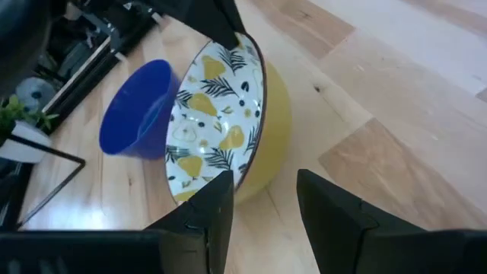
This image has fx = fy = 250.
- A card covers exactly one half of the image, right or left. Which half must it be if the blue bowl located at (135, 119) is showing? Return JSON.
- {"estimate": "right"}
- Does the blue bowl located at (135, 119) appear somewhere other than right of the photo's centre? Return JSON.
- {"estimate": "yes"}
